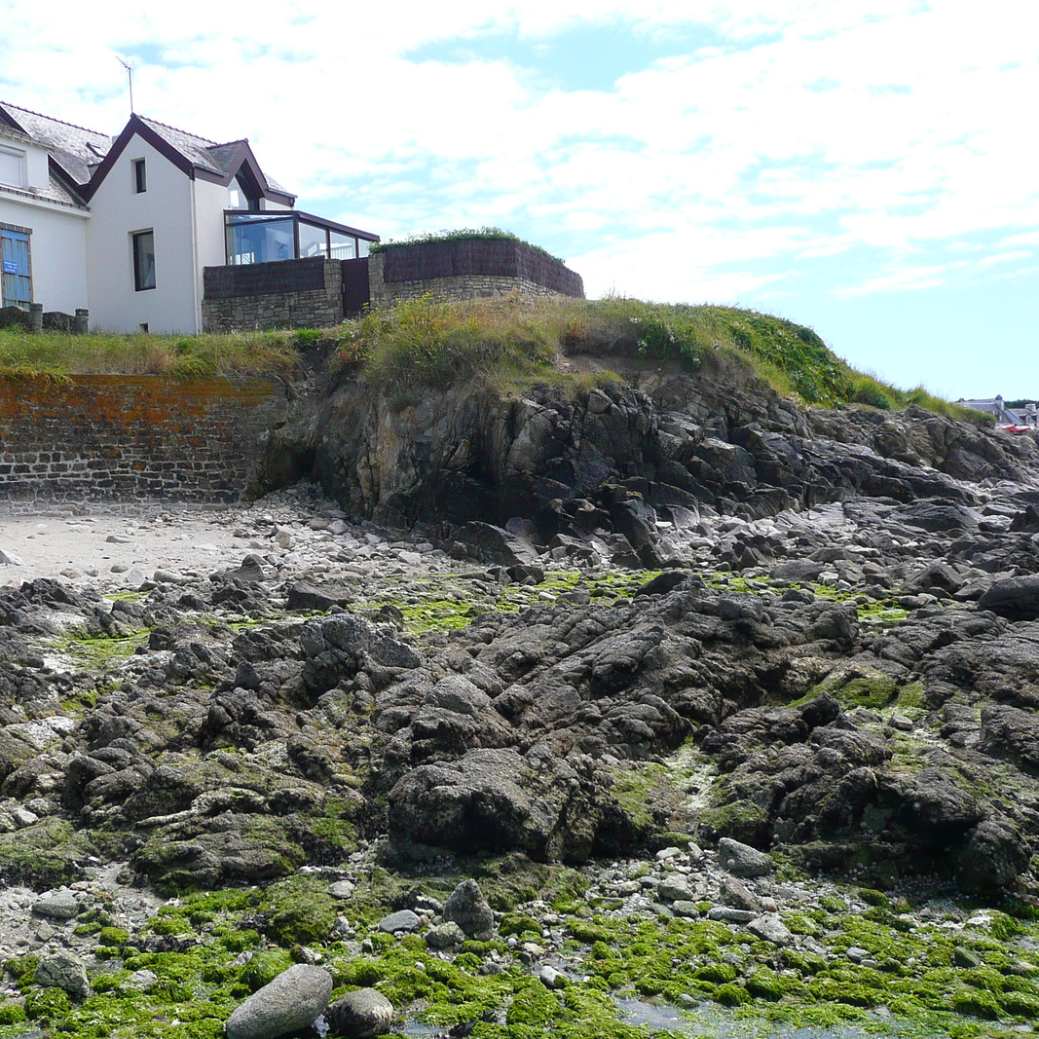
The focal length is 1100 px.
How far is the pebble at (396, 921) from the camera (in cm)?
453.1
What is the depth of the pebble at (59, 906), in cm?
466.0
